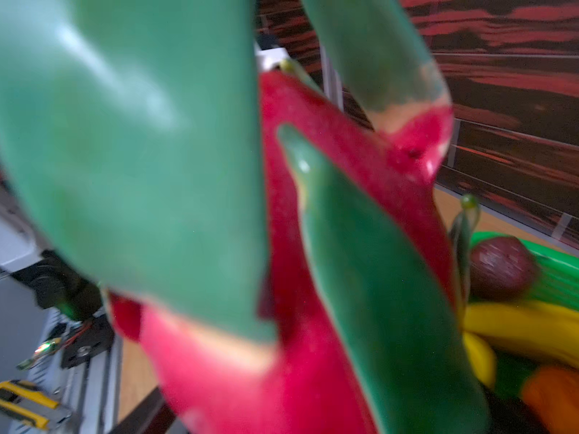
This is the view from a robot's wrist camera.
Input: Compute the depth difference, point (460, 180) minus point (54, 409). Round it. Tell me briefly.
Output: 15 cm behind.
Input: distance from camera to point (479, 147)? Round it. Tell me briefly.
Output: The depth is 46 cm.
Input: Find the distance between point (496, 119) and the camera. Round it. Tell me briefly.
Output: About 41 cm.
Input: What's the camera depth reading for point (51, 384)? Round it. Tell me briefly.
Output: Looks like 42 cm.
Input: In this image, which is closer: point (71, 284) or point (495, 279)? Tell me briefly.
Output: Point (495, 279) is nearer.
